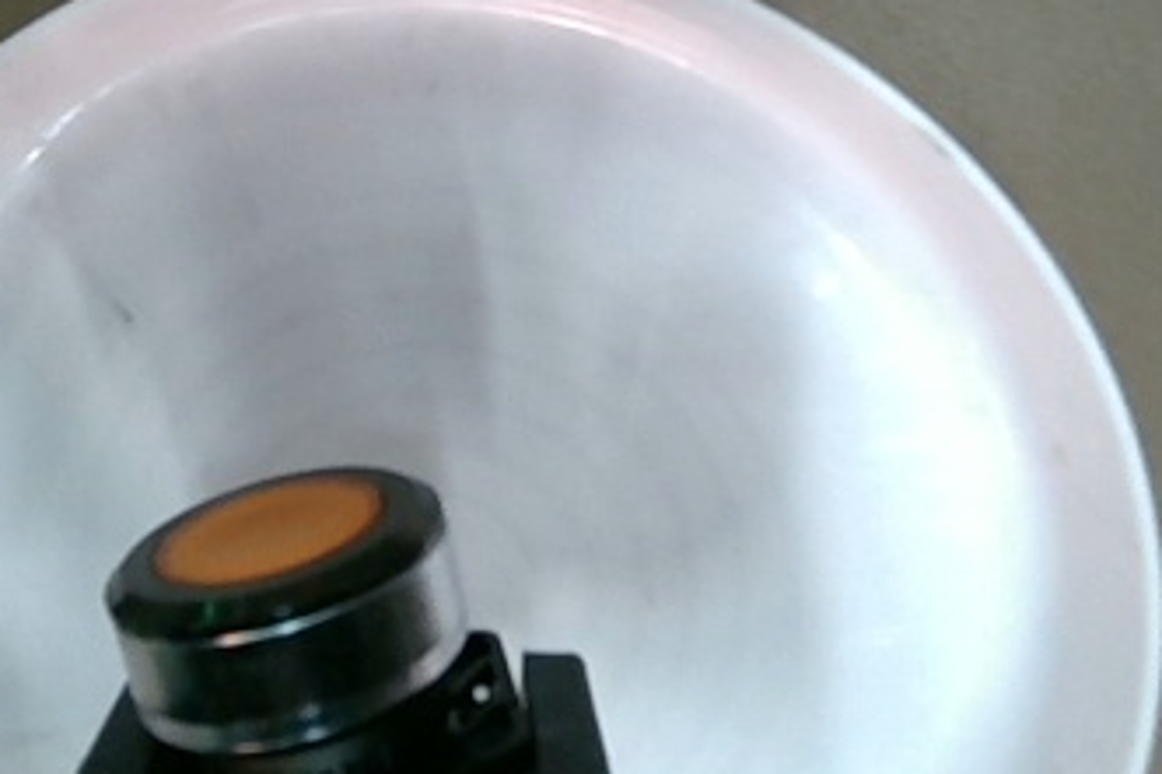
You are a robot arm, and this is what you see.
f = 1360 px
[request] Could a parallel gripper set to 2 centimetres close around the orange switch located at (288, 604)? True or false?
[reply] False
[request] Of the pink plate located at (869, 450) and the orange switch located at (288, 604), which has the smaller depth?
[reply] The orange switch
